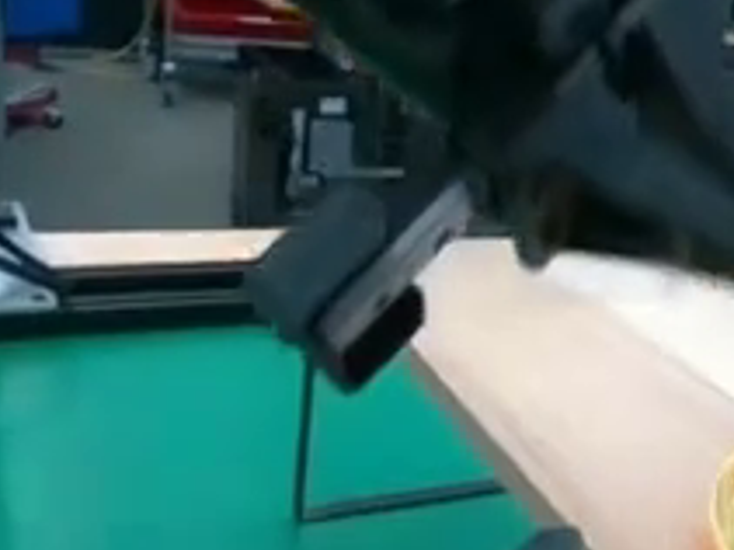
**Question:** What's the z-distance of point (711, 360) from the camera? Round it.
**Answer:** 43 centimeters

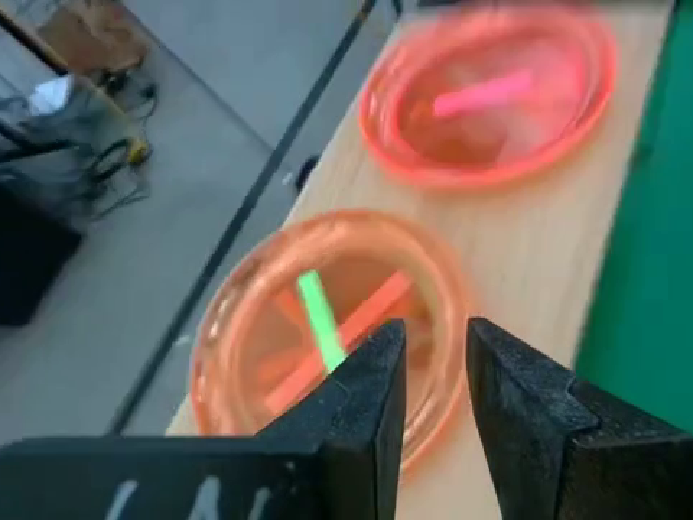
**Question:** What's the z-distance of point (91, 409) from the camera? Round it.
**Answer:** 164 centimeters

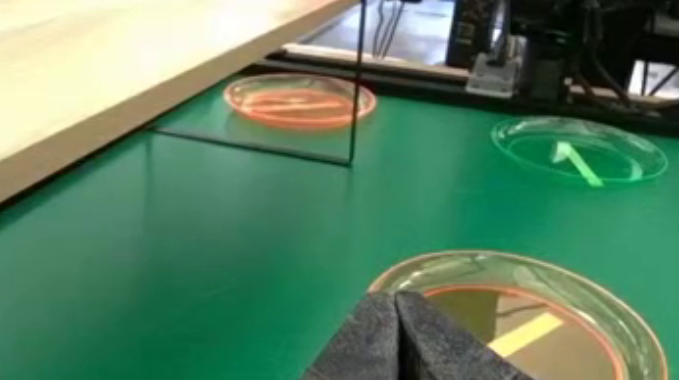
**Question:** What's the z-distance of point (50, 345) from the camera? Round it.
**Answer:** 33 centimeters

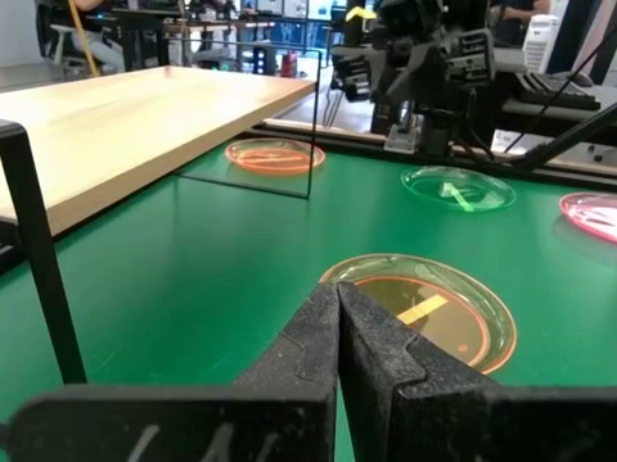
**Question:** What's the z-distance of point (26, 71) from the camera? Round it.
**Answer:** 512 centimeters

